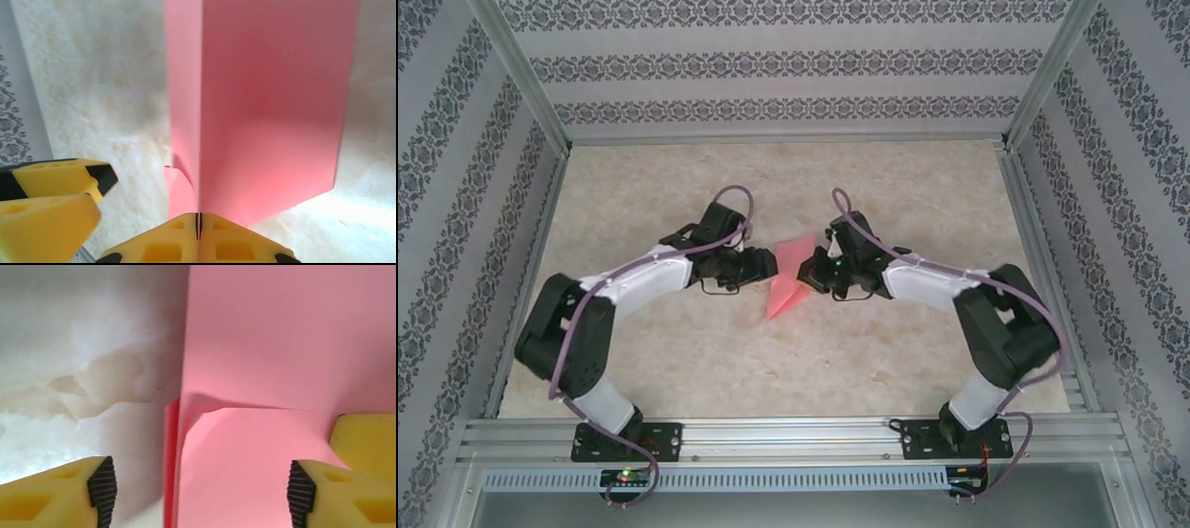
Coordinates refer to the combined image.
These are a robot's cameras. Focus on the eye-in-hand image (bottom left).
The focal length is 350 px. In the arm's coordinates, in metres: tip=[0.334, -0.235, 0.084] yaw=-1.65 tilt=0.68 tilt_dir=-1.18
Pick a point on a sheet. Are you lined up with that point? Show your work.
Sheet: pixel (319, 285)
Spot straight below the gripper: (107, 405)
Gap right in the picture ~ 0.065 m
Gap up in the picture ~ 0.051 m
Picture right, in the arm's axes = (cos(yaw), sin(yaw)) = (cos(-1.65), sin(-1.65)) = (-0.079, -0.997)
Picture up, in the arm's axes = (-sin(yaw), cos(yaw)) = (0.997, -0.079)
Move = gap right * picture right + gap up * picture up = 0.065 * (-0.079, -0.997) + 0.051 * (0.997, -0.079) = (0.046, -0.069) m
Goal = tip + move = (0.334, -0.235) + (0.046, -0.069) = (0.380, -0.304) m
Distance to move = sqrt(0.046**2 + (-0.069)**2) = 0.083 m
Lined up (within 0.02 m)? 0.083 >= 0.02, so no
